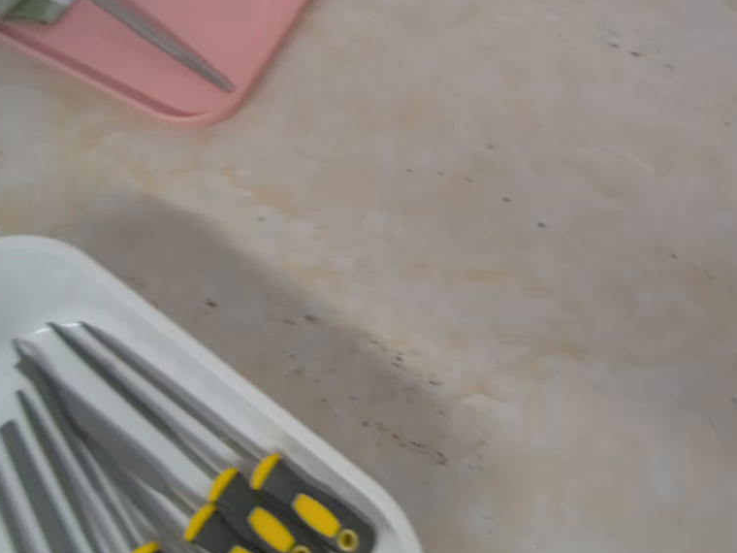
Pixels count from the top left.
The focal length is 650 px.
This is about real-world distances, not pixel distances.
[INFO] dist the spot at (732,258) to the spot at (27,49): 41.0cm
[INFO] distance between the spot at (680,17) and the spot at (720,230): 13.7cm
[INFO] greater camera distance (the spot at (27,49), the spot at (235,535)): the spot at (27,49)
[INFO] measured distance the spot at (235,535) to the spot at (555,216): 21.2cm
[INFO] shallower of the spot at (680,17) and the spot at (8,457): the spot at (8,457)
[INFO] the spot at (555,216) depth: 34.5cm
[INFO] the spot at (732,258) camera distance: 33.3cm
